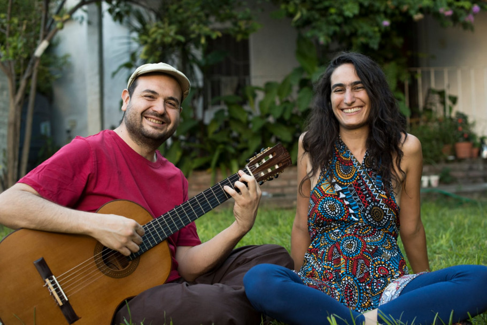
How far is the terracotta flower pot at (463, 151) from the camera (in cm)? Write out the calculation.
Opposite edges: (463, 141), (463, 159)
True size ≈ 25.9 cm
Size in pixels = 159 − 141 = 18 px
Focal length ≈ 490 px
Distance from the camera = focal length × true size ÷ size in pixels = 490 × 25.9 ÷ 18 = 705.1 cm
